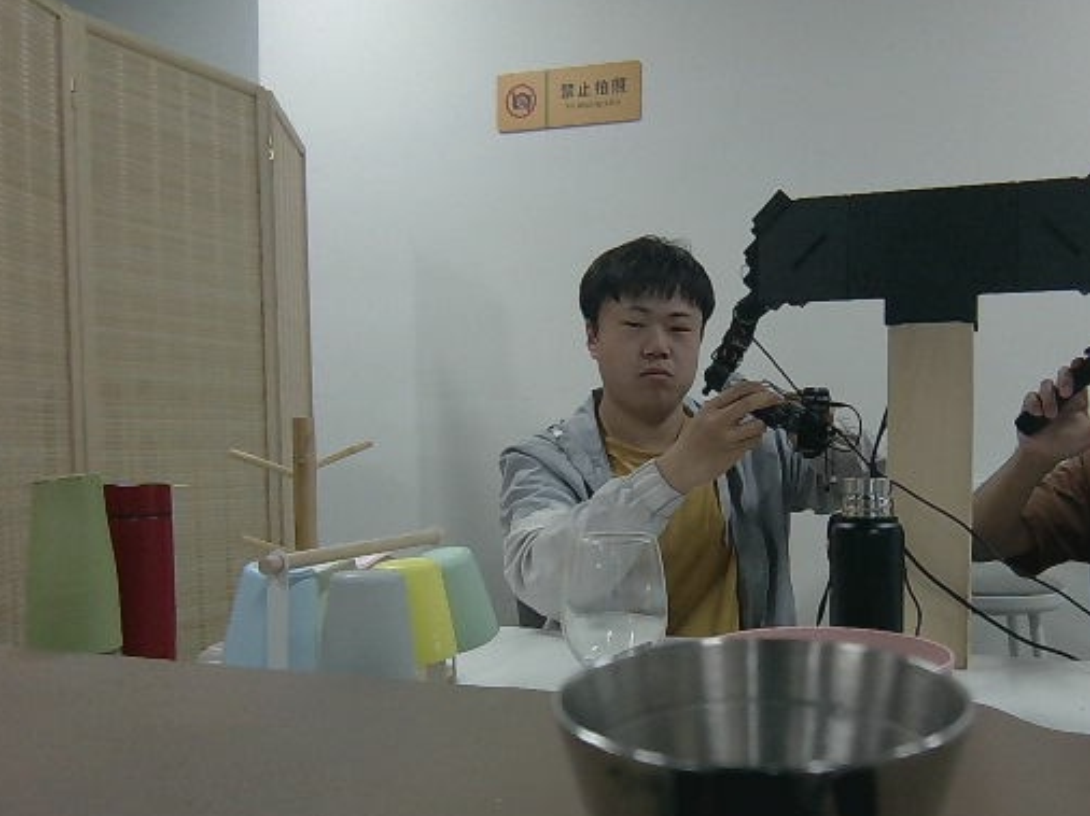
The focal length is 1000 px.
The width across the small sign works out to 0.15m.
Of the slatted wooden screen and the small sign, the lower depth value goes to the slatted wooden screen.
The actual length of the small sign is close to 0.40m.
Measured point to point, the slatted wooden screen @ (128, 332) and the small sign @ (567, 95) are 1.37m apart.
